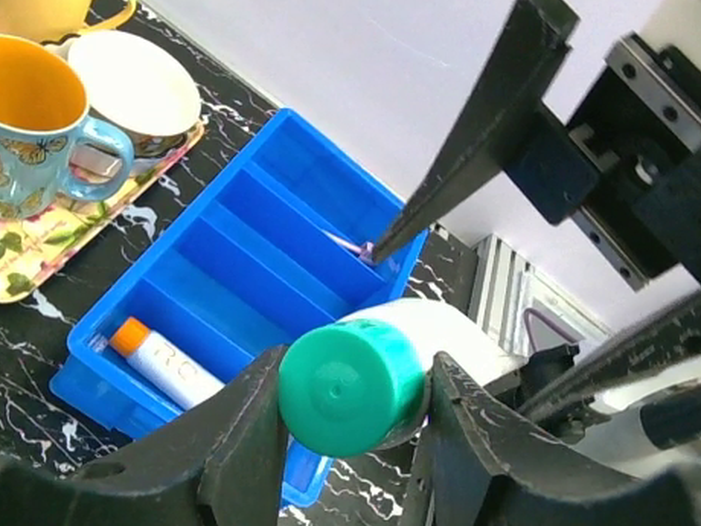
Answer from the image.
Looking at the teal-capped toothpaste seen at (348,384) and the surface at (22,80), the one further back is the surface at (22,80).
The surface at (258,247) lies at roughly 60.5 centimeters from the camera.
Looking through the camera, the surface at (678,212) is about 20.5 centimeters away.
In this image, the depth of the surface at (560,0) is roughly 19.6 centimeters.
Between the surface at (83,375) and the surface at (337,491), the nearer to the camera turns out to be the surface at (83,375).
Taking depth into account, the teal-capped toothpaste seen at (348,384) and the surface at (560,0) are 15.3 centimeters apart.
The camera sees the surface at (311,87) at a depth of 79.4 centimeters.
